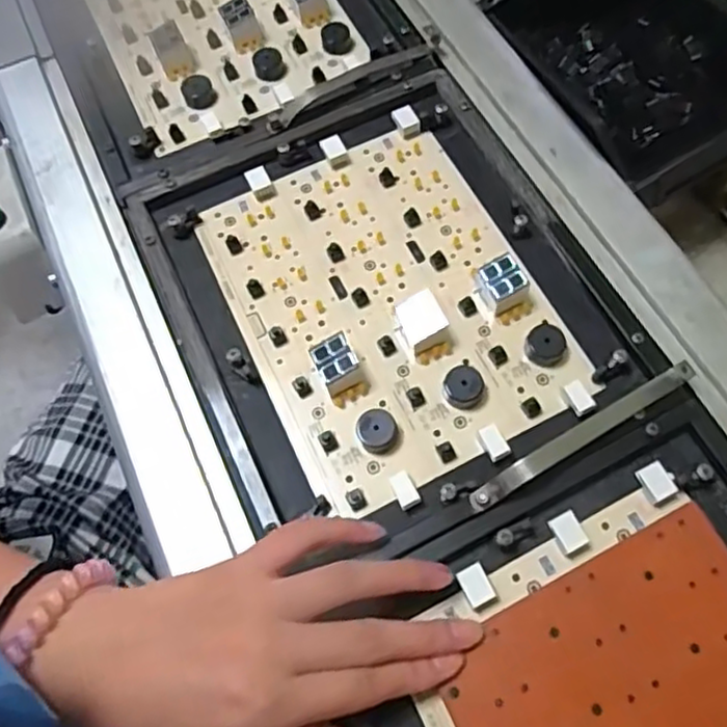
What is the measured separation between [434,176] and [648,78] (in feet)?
0.67

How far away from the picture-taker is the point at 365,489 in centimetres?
36.1

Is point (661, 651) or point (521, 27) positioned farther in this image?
point (521, 27)

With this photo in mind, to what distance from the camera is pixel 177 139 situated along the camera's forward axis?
0.45m

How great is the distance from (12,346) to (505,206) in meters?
1.10

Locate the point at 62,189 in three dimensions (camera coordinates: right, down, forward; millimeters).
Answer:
(-191, -111, 434)

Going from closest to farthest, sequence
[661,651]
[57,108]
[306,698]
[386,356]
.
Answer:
1. [306,698]
2. [661,651]
3. [386,356]
4. [57,108]

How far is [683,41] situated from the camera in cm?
48.4

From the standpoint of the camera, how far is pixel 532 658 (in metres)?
0.32

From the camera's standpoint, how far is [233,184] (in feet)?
1.42

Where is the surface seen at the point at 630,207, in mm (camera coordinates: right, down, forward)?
(164, -96, 405)

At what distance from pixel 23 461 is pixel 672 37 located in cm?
63.3

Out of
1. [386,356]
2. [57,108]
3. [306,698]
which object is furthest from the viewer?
[57,108]

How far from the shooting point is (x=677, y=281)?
0.38 metres

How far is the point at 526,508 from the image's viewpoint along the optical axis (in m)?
0.34

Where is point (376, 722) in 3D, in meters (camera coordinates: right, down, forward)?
(0.006, 0.161, 0.324)

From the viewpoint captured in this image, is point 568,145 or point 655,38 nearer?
point 568,145

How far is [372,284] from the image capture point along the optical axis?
405mm

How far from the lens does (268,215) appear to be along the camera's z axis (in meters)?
0.43

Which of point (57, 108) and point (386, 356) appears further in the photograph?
point (57, 108)

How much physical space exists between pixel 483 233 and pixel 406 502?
169 millimetres

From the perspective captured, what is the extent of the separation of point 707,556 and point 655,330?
117 millimetres

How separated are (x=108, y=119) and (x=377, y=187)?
0.19 m
